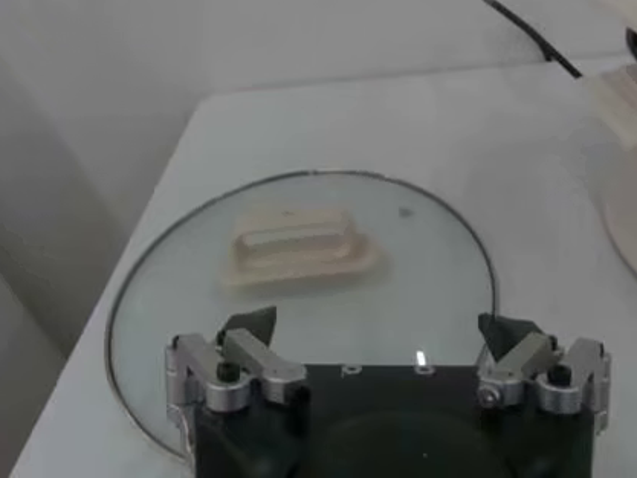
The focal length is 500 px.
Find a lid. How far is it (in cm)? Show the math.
Pixel: (338, 246)
Opposite edges: (105, 350), (477, 239)
Size in the image = √((477 − 105)² + (350 − 239)²) = 388 px
Physical size ≈ 28.6 cm
Depth = focal length × physical size ÷ size in the image = 500 × 28.6 ÷ 388 = 36.9 cm
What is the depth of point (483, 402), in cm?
15.0
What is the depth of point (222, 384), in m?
0.152
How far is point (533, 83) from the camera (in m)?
0.596
